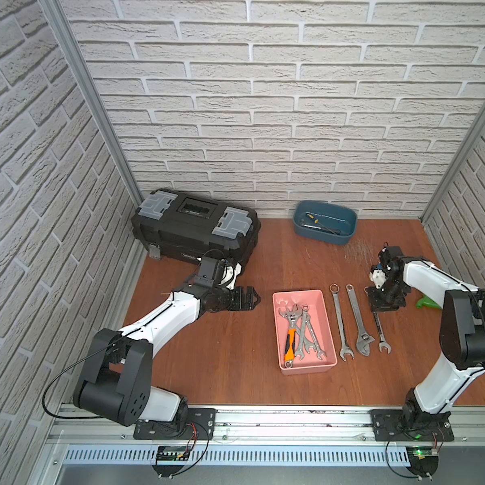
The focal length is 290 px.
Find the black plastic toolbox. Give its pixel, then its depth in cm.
(210, 230), 94.2 cm
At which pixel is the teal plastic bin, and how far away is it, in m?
(326, 222), 1.210 m
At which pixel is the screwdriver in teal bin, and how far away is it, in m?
(317, 221), 1.203 m
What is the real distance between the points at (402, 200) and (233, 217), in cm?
69.9
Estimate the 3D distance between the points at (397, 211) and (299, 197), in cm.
42.5
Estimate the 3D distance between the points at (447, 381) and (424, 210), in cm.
84.5
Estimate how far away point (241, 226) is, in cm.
96.0
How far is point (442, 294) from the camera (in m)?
0.565
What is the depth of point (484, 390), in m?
0.817
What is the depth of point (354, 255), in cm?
111.7
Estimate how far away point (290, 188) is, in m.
1.165
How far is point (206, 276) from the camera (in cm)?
70.9
